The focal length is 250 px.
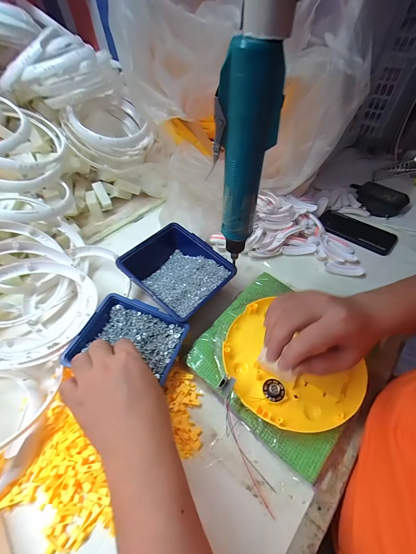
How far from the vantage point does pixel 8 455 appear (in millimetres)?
298

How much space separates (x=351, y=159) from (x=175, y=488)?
92.1 centimetres

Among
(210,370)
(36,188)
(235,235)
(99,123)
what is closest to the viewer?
(235,235)

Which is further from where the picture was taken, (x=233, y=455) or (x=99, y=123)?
(x=99, y=123)

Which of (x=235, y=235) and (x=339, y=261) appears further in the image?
(x=339, y=261)

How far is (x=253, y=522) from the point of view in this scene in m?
0.27

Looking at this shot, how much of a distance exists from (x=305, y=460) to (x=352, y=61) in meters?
0.57

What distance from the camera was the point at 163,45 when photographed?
0.51 meters

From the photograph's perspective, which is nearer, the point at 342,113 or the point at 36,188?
the point at 342,113

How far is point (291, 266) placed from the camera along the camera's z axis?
0.50m

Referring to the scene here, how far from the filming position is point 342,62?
1.260 feet

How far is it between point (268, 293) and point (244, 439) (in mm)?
227

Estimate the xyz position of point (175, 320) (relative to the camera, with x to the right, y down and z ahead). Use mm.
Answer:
(-49, 65, 376)

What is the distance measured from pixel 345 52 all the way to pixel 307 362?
477 mm

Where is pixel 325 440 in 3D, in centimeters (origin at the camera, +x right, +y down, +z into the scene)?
(14.0, 19.5, 29.6)

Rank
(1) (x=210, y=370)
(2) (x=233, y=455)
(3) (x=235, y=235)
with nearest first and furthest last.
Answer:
(3) (x=235, y=235) < (2) (x=233, y=455) < (1) (x=210, y=370)

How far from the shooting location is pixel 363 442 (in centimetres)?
30.5

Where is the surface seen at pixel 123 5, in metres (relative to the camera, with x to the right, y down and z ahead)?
(-0.152, -0.492, 0.449)

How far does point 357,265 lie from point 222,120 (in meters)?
0.42

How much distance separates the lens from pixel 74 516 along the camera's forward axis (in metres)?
0.27

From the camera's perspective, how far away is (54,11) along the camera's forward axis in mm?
674

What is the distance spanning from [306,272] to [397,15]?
636 mm

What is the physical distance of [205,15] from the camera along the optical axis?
0.38 meters
